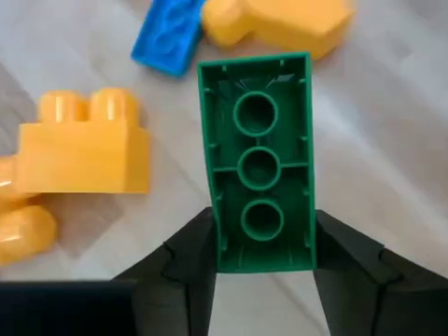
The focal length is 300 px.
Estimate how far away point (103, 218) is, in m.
0.19
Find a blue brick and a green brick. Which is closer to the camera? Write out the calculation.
Blue brick: pixel (170, 35), depth: about 17.9 cm
Green brick: pixel (260, 231), depth: about 9.4 cm
Comparison: 9.4 < 17.9
Closer: green brick
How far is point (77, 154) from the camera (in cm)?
16.2
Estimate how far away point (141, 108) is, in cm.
19.0
